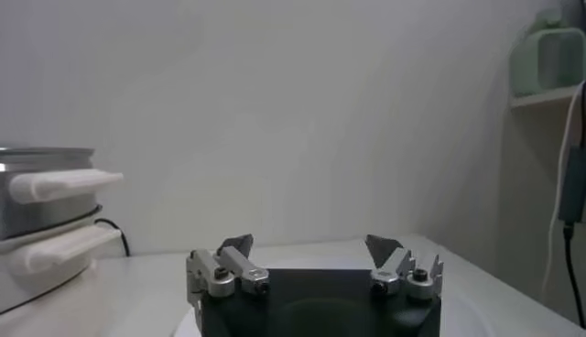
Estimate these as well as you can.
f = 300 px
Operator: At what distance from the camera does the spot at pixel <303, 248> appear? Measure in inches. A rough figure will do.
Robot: I'd estimate 24 in.
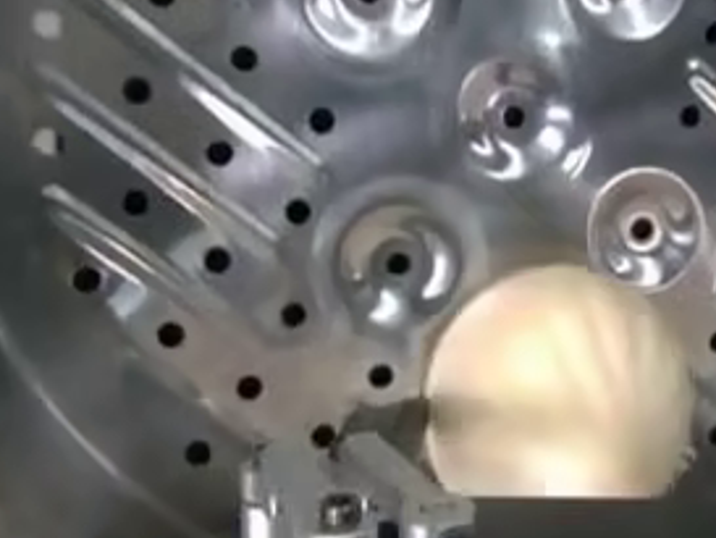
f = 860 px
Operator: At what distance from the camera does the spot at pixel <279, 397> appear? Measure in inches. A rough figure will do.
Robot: I'd estimate 11 in.
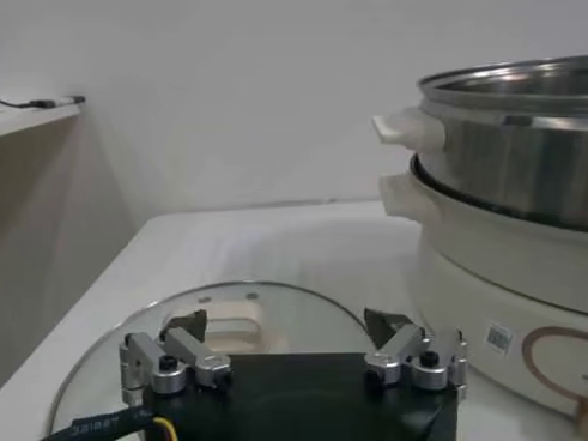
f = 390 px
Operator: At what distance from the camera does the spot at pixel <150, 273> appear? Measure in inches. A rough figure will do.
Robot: I'd estimate 20 in.
